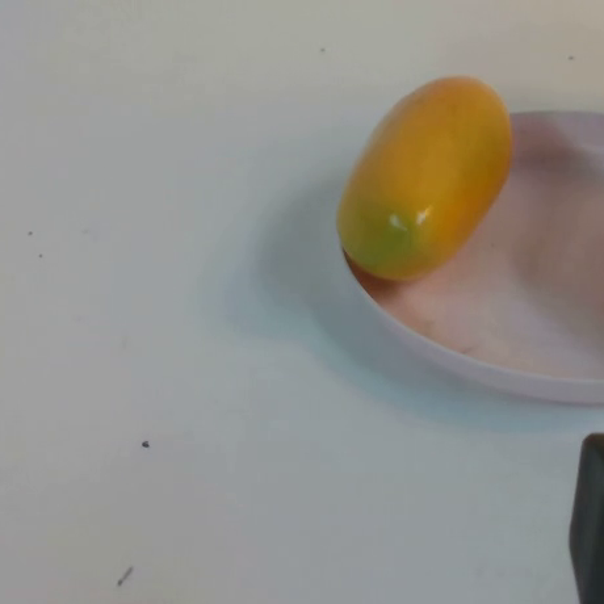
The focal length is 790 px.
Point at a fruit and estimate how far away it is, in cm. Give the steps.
Pixel: (428, 177)
Edge pixels: (370, 142), (482, 214)
Apparent size = √((482 − 370)² + (214 − 142)²) = 133 px
Physical size ≈ 5.3 cm
Distance from the camera = focal length × physical size ÷ apparent size = 790 × 5.3 ÷ 133 = 31.5 cm
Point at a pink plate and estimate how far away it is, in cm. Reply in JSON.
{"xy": [540, 340], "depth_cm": 29.5}
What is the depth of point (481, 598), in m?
0.23
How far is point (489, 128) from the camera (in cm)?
31.5
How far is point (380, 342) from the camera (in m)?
0.31
